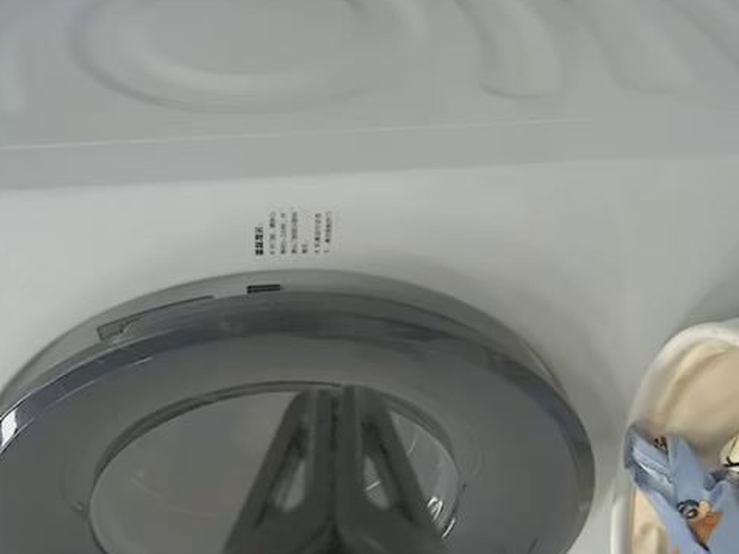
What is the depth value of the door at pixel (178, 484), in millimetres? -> 611
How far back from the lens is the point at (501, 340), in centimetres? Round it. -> 50
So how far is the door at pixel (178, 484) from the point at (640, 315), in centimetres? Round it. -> 38
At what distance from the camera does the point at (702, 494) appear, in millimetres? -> 521
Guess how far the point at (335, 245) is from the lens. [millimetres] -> 461
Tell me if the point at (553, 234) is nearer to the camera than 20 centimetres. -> No
